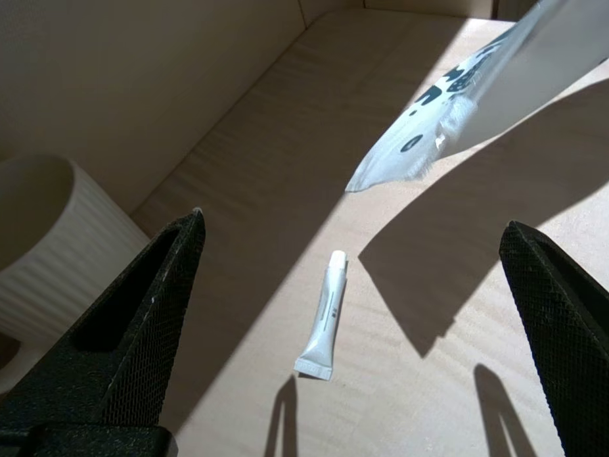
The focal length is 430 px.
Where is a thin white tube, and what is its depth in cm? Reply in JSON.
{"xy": [323, 317], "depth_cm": 24.5}
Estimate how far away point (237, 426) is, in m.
0.22
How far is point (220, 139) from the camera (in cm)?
35.8
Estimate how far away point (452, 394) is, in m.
0.21
